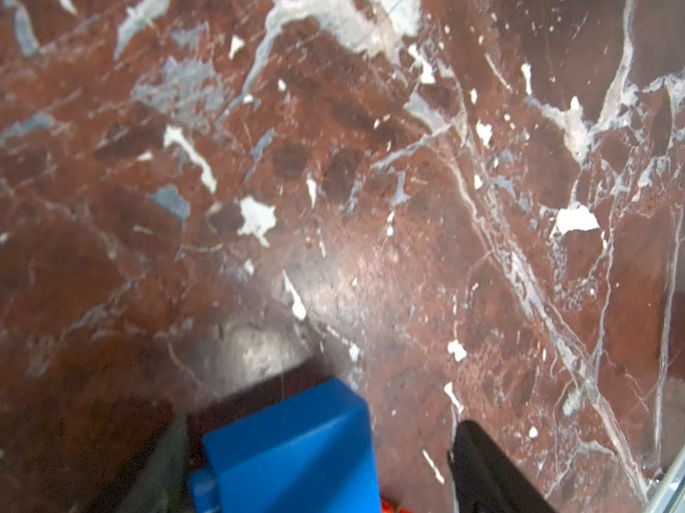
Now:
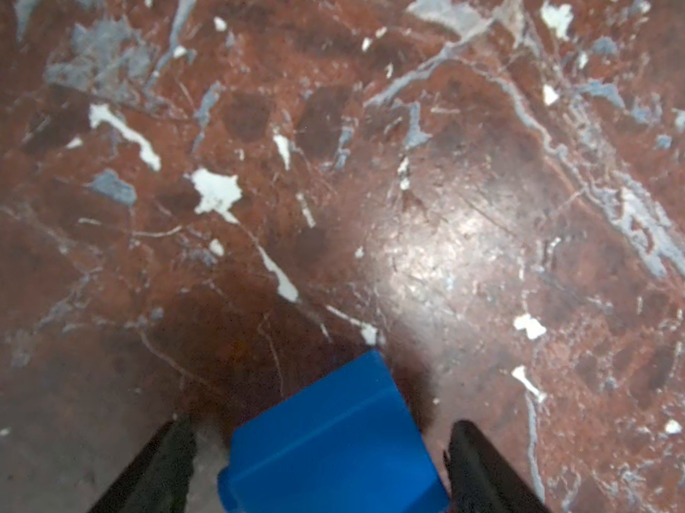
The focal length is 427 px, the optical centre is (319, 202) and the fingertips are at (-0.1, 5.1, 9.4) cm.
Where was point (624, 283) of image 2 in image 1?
[510, 320]
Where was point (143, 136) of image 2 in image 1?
[206, 161]
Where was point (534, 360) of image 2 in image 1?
[458, 378]
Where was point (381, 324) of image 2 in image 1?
[363, 343]
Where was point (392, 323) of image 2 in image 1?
[370, 343]
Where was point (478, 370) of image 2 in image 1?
[423, 386]
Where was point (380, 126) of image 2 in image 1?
[379, 185]
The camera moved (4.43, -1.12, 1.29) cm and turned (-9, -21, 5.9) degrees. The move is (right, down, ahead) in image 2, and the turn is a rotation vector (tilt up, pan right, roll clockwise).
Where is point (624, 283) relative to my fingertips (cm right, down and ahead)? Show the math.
Match in image 1: (510, 320)
Lens distortion: small
Without the rotation = (510, 320) rotated by (9, 21, -5.9) degrees = (748, 239)
Disparity in x = 748 - 624 = 124 px
Pixels from centre = 748 - 319 = 429 px
Depth = (focal length * move right - pixels from centre * move ahead) / disparity = (427 * 4.43 - 429 * 1.29) / 124 = (1891.61 - 553.41) / 124 = 1338.2 / 124 = 10.8 cm
Right of the camera: about 7.8 cm
Down from the camera: about 1.9 cm
Offset = (right, down, depth) - fingertips = (7.8, 1.9, 10.8) - (-0.1, 5.1, 9.4) = (7.9, -3.2, 1.4) cm
Between the fingers? no
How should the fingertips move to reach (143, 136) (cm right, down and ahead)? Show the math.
Match in image 1: (206, 161)
Lens distortion: small
Without the rotation = (206, 161) rotated by (9, 21, -5.9) degrees = (357, 97)
Disparity in x = 357 - 143 = 214 px
Pixels from centre = 357 - 319 = 38 px
Depth = (focal length * move right - pixels from centre * move ahead) / disparity = (427 * 4.43 - 38 * 1.29) / 214 = (1891.61 - 49.02) / 214 = 1842.59 / 214 = 8.6 cm
Right of the camera = (x - centre x) * depth / focal length = (143 - 319) * 8.6 / 427 = -3.5 cm
Down from the camera = (y - centre y) * depth / focal length = (136 - 202) * 8.6 / 427 = -1.3 cm
Offset = (right, down, depth) - fingertips = (-3.5, -1.3, 8.6) - (-0.1, 5.1, 9.4) = (-3.4, -6.4, -0.8) cm
Between the fingers? no
